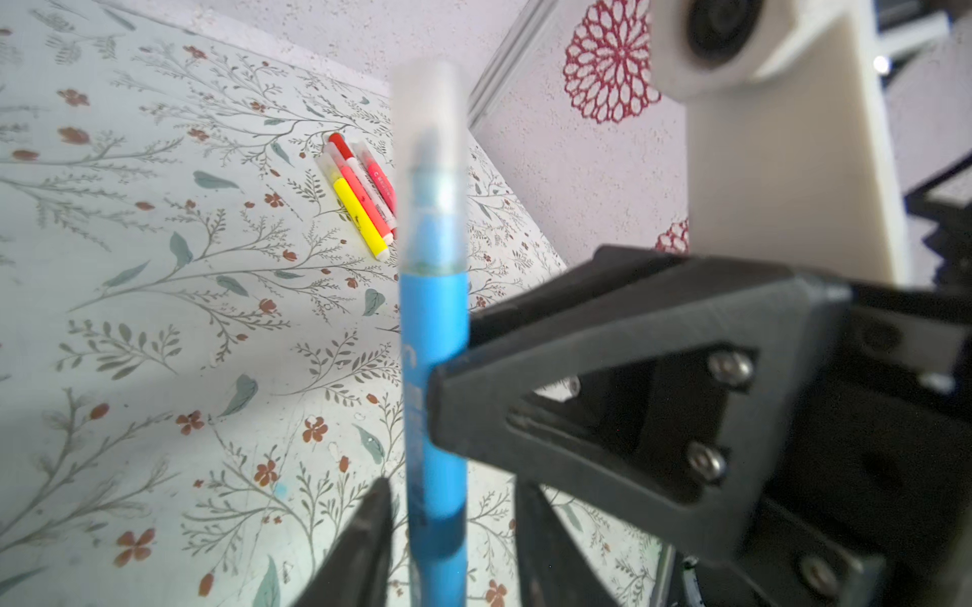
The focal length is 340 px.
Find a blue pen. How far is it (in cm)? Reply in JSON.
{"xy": [427, 89], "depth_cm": 6.0}
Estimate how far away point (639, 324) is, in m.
0.069
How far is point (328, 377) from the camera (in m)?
0.254
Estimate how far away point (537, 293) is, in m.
0.092
